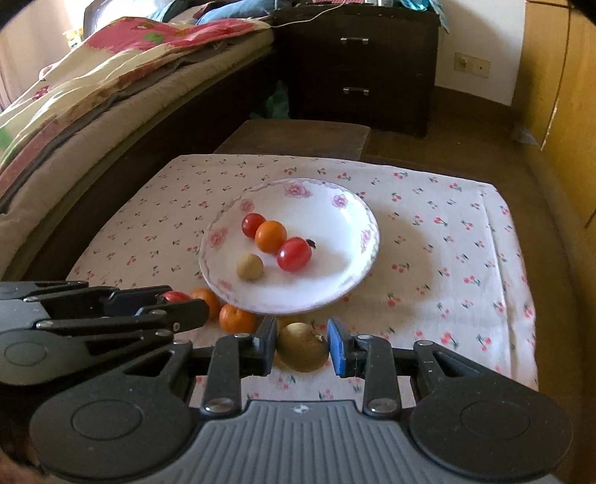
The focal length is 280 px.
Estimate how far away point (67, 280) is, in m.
0.305
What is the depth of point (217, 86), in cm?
58.6
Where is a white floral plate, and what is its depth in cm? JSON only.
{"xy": [317, 210], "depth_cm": 32.8}
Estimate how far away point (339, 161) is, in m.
0.398
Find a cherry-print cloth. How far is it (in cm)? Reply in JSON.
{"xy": [446, 279], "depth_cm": 26.1}
